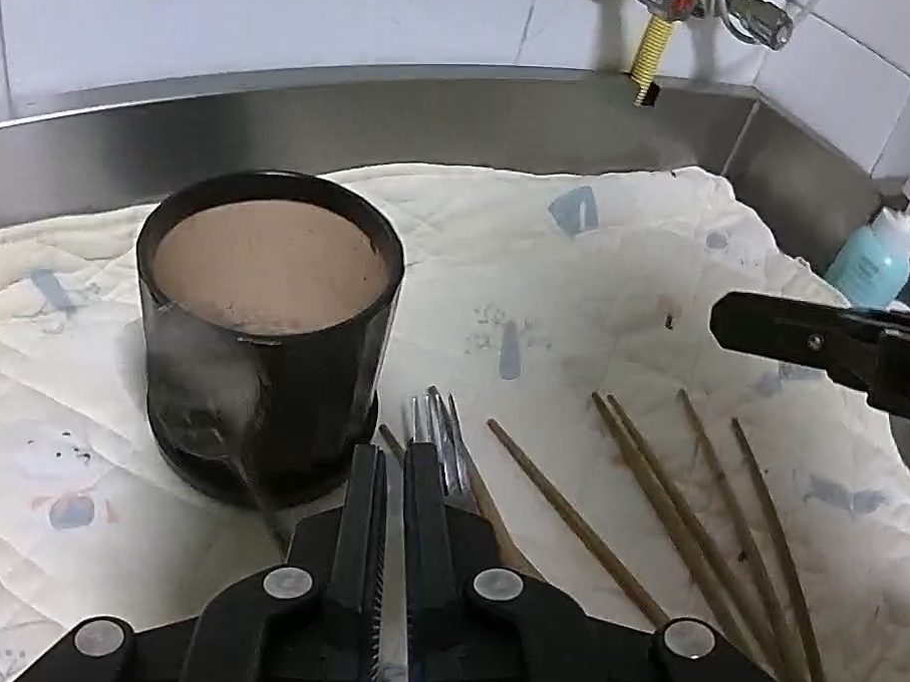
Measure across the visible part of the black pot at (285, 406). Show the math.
Physical span: about 13.8 cm
Opposite edges: (256, 482), (275, 171)
Apparent span = sqrt((275 - 256)^2 + (482 - 171)^2) = 312 px
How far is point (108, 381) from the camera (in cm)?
29.7
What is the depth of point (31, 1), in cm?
24.7
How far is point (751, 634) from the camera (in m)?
0.247
